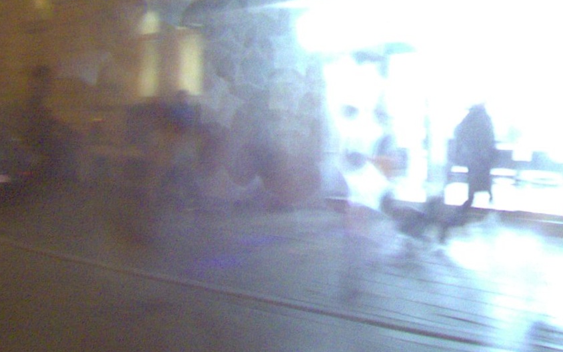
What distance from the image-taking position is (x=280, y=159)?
11023 mm

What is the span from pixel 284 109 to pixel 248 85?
1450 mm

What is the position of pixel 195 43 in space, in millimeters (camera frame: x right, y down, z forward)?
(-1643, -2548, 13480)

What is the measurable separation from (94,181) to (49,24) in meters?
4.31

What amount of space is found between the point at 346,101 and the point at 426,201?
386 cm

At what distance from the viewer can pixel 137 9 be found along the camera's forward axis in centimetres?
1437

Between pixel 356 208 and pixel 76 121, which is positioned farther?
pixel 76 121

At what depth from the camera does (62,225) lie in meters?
9.97

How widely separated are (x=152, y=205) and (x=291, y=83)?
284 centimetres

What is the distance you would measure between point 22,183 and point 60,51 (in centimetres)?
532

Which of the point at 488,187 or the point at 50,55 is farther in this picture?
the point at 50,55

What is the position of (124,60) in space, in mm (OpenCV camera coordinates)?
(-3217, -2403, 14701)

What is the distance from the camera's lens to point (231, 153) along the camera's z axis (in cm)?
1195

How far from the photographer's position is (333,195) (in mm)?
10438

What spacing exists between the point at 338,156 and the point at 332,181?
16.5 inches

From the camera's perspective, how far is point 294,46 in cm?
1064

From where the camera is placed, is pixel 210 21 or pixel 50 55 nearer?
pixel 210 21

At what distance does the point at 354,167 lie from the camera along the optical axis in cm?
1079

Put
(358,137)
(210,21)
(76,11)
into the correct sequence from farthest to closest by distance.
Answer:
(76,11) → (210,21) → (358,137)

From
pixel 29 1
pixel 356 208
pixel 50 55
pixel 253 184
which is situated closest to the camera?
pixel 356 208

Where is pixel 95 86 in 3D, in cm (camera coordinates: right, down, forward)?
(-407, -200, 1582)

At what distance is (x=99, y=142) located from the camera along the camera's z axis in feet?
51.1

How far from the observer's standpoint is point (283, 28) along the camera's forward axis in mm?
10803
